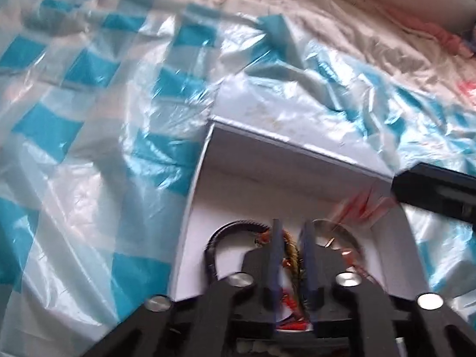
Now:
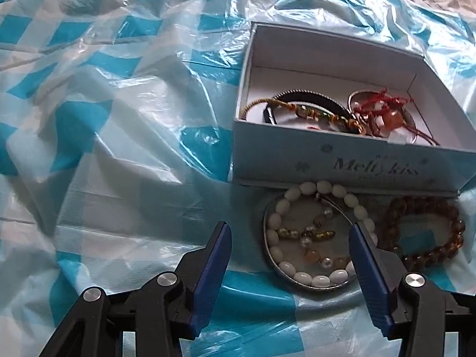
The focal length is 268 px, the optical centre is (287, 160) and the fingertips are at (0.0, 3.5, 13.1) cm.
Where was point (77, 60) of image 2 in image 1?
[16, 109]
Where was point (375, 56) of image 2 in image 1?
[341, 177]
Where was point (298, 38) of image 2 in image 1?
[255, 147]
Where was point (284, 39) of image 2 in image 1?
[240, 146]
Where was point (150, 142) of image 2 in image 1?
[76, 282]
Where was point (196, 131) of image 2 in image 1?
[128, 262]
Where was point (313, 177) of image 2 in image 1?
[249, 336]
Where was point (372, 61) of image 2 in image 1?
[336, 181]
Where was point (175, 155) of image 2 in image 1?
[103, 305]
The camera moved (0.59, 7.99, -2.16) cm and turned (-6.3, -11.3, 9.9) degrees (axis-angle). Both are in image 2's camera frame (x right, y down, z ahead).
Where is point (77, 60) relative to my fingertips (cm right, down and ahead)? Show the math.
Match in image 1: (16, 109)
Lens distortion: too large to triangulate
Estimated depth ≈ 19.4 cm
Right of the camera ≈ -21.2 cm
Down from the camera ≈ -10.0 cm
From the fingertips = (right, down, depth) - fingertips = (-21.2, -10.0, 19.4) - (0.0, 3.5, 13.1) = (-21.2, -13.5, 6.3) cm
If I closed now, would that point be between the fingertips? no
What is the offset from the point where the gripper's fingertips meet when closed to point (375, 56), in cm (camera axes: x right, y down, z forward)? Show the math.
Match in image 1: (341, 177)
Lens distortion: too large to triangulate
Estimated depth ≈ 24.3 cm
Right of the camera ≈ 8.7 cm
Down from the camera ≈ -10.3 cm
From the fingertips = (right, down, depth) - fingertips = (8.7, -10.3, 24.3) - (0.0, 3.5, 13.1) = (8.7, -13.8, 11.2) cm
If I closed now, would that point be between the fingertips? no
